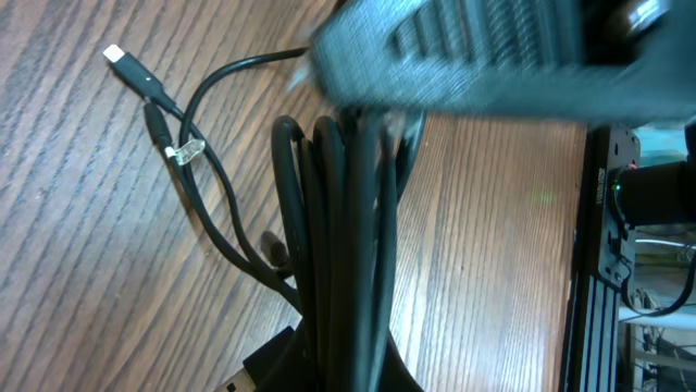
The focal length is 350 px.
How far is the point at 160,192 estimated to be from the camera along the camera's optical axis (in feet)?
0.63

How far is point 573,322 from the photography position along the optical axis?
1.161ft

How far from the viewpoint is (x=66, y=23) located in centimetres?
18.2

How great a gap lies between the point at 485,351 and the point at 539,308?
0.09 metres

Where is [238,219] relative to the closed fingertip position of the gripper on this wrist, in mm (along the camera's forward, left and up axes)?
(116, 65, 20)

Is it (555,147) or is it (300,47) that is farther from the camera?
(555,147)

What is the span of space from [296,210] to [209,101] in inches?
6.39

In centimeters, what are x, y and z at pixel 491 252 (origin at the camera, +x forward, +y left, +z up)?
(31.7, -12.7, -5.0)

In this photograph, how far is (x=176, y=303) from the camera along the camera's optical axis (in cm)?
18.9

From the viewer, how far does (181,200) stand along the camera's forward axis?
7.77 inches

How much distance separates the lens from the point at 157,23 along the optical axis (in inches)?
8.04

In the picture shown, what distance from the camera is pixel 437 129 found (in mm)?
306

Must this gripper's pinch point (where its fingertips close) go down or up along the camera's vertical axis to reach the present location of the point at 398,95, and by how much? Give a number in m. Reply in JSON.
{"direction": "up", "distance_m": 0.057}

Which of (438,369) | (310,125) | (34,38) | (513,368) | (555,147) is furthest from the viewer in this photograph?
(555,147)

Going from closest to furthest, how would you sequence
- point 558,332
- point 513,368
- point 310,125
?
point 310,125
point 513,368
point 558,332

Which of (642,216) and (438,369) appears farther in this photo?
(642,216)

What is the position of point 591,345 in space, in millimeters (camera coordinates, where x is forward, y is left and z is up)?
(344, -238, -147)

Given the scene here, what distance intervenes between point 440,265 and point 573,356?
187 millimetres

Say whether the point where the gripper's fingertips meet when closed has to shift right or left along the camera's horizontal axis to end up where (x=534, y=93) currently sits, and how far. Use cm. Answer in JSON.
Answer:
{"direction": "right", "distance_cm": 4.3}

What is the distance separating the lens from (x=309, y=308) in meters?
0.08

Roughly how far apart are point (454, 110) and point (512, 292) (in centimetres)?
29.3

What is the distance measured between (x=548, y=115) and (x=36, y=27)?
234mm

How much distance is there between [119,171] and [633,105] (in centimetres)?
21.3

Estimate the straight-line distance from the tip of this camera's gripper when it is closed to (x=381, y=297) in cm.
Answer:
3.0

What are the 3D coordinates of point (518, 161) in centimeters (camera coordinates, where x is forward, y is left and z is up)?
(35.6, -17.1, 3.5)

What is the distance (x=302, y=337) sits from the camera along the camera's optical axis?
0.239 feet

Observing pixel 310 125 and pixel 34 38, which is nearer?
pixel 34 38
